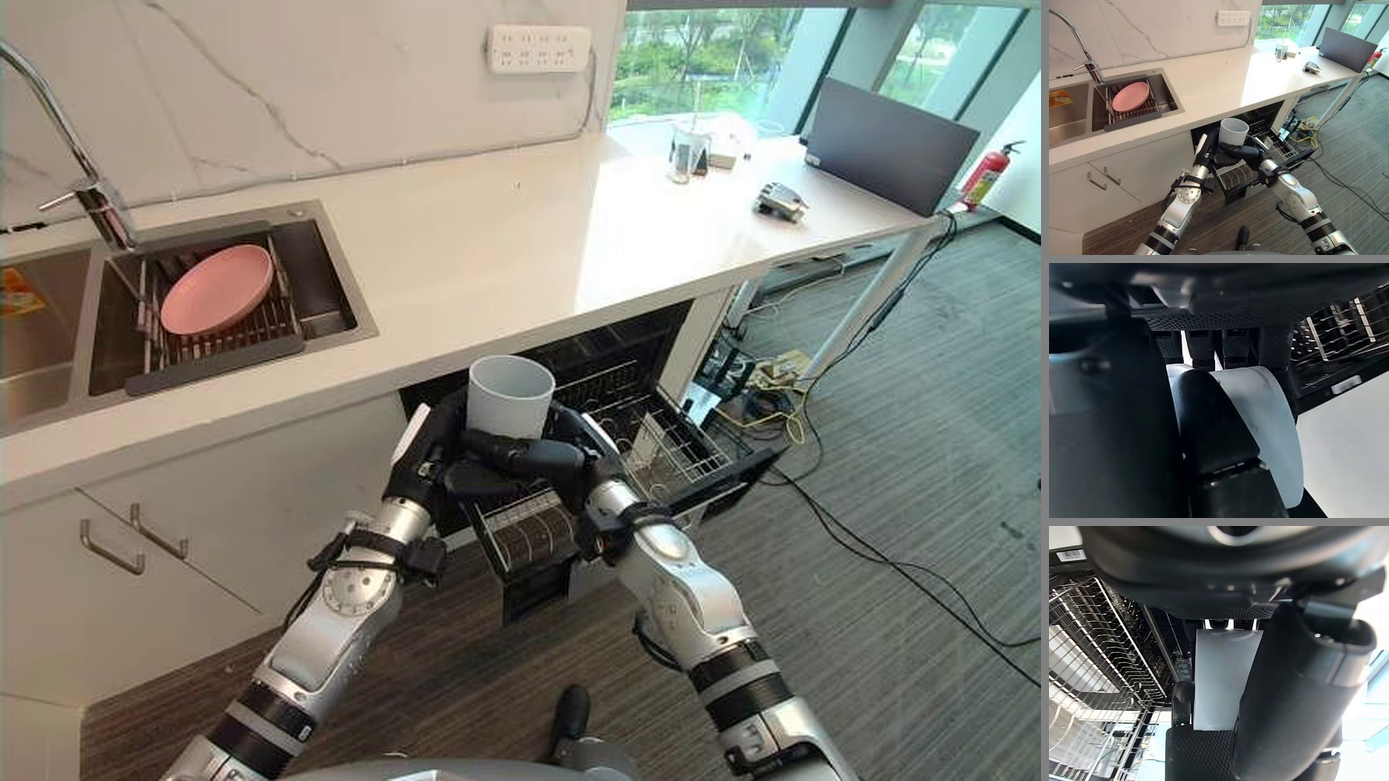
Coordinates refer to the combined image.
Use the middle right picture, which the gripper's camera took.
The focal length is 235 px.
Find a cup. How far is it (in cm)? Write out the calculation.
Pixel: (1271, 416)
Endpoints: (1239, 368), (1303, 481)
Apparent size = √((1303 - 1239)² + (481 - 368)²) = 130 px
Actual size ≈ 5.5 cm
Depth = focal length · actual size / apparent size = 235 · 5.5 / 130 = 9.9 cm
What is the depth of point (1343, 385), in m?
0.411
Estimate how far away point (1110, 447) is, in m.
0.046
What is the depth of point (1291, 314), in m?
0.076
